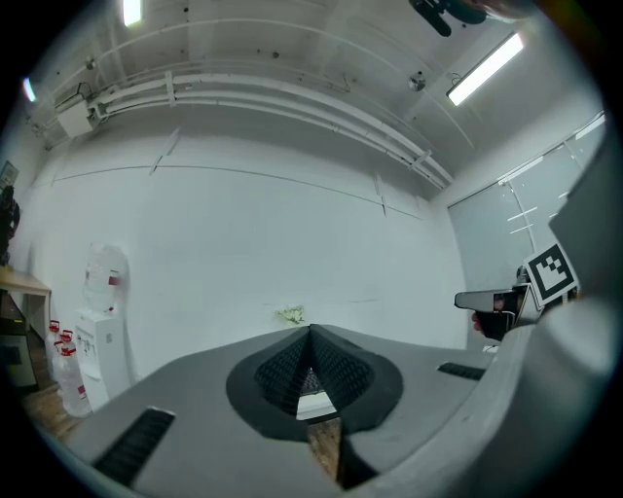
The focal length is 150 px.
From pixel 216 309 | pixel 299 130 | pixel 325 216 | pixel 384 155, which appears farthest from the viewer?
pixel 384 155

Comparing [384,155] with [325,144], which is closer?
[325,144]

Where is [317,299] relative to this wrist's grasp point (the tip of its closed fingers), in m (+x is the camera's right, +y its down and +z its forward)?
(0.032, 0.339, 1.005)

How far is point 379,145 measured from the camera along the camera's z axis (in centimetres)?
149.0

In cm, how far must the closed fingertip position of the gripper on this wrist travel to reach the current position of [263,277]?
99.2

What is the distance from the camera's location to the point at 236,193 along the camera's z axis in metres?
1.12

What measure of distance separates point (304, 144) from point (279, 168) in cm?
59.0

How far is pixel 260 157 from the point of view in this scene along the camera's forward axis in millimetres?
1313

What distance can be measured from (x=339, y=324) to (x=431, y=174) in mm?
2563

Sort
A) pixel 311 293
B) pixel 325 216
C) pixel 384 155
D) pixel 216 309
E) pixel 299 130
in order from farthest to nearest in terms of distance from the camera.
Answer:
pixel 384 155 → pixel 299 130 → pixel 325 216 → pixel 311 293 → pixel 216 309

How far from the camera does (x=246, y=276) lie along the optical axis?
0.98 meters

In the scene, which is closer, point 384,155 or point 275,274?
point 275,274

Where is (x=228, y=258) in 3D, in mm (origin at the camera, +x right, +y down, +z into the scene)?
(-605, 65, 969)

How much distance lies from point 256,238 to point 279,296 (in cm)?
46.6

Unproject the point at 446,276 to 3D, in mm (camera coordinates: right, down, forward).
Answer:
(2231, 462, 1936)

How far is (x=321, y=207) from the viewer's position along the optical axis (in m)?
1.38

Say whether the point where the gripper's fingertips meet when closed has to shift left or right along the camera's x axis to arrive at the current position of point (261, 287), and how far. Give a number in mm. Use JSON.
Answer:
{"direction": "left", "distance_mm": 373}

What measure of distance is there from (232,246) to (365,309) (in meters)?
1.24

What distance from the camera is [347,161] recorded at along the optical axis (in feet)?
5.79

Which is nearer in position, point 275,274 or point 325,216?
point 275,274

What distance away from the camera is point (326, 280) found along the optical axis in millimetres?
1184

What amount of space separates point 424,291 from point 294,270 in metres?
1.73

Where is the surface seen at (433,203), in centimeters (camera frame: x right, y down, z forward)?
(228.7, -86.1, 225.5)

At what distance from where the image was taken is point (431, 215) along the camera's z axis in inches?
88.67

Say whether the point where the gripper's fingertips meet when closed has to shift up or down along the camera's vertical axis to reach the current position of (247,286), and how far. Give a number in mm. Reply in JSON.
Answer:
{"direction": "down", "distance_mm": 209}

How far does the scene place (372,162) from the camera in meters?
1.99

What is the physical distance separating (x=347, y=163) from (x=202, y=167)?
5.440ft
